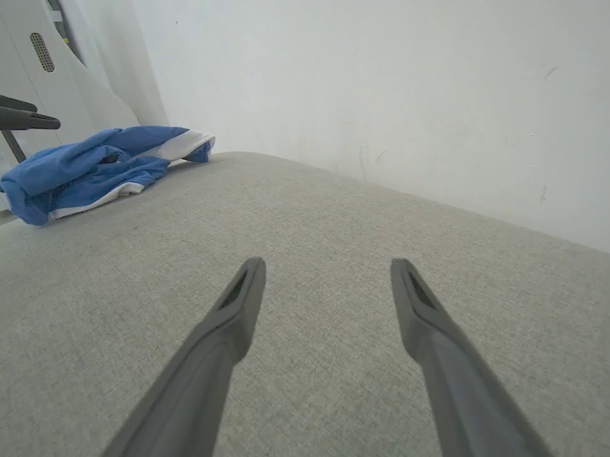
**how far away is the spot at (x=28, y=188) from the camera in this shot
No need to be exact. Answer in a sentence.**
From where the picture was taken, the spot at (x=28, y=188) is about 34cm away.

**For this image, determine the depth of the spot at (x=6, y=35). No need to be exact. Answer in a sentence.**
Measured from the camera, the spot at (x=6, y=35) is 75cm away.

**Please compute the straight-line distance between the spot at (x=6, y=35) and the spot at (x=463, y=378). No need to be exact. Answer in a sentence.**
distance from the spot at (x=6, y=35) to the spot at (x=463, y=378) is roughly 109cm

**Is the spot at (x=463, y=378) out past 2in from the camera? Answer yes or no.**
Yes.

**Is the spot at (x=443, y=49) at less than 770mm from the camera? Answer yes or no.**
Yes.

